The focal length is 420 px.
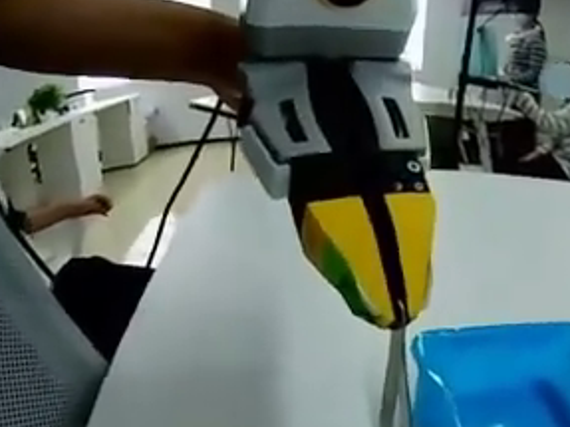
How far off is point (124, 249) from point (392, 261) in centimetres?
235.6

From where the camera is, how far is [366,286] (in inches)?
5.31

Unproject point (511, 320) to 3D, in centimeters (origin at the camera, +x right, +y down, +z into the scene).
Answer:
(19.3, 8.7, 31.3)

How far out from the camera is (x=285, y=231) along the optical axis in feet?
1.656

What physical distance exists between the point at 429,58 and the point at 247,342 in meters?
4.273

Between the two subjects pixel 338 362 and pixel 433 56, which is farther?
pixel 433 56

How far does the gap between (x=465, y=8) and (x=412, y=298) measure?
2069mm

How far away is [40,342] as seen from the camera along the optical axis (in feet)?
0.842

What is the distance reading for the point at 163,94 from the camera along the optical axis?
14.243 feet

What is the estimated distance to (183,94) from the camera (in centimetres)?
432.0

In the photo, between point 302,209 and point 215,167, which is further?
point 215,167

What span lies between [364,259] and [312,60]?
10.3 centimetres

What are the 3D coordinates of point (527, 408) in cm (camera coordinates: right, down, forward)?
(15.5, 12.2, 21.6)

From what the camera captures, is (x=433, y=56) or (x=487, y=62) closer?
(x=487, y=62)

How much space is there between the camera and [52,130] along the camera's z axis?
2950 mm

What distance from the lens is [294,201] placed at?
6.13 inches

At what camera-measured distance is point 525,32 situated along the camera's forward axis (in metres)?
1.632

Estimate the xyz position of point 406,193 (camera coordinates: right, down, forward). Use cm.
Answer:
(4.5, -0.8, 15.6)

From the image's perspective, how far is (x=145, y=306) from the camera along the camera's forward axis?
369mm

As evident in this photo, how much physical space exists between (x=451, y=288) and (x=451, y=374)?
149mm

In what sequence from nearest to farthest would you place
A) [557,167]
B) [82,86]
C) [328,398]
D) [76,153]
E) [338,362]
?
[328,398], [338,362], [557,167], [76,153], [82,86]

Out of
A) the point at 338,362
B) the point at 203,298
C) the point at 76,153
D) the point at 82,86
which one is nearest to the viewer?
the point at 338,362

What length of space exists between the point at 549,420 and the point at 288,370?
7.16 inches
